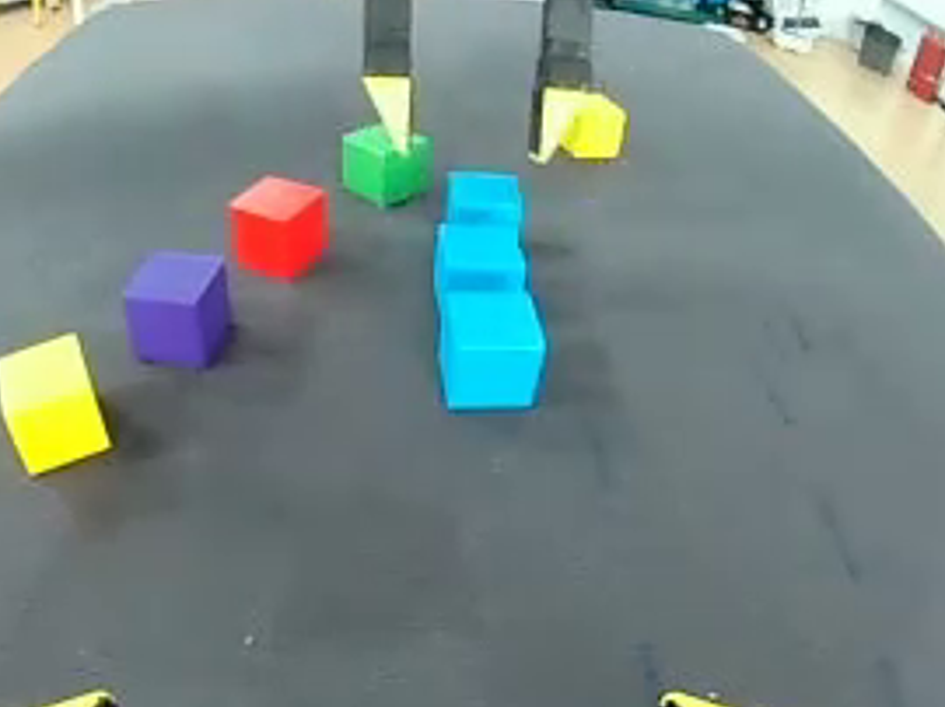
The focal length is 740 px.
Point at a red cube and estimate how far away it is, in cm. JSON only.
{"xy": [278, 218], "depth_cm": 28.2}
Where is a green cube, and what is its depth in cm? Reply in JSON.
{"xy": [386, 173], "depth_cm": 33.5}
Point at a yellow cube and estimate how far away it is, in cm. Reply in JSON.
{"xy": [47, 386], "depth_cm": 21.2}
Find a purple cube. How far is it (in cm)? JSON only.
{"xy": [176, 295], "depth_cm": 24.4}
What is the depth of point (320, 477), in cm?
23.4
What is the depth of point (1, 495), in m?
0.22
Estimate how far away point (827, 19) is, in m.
3.77
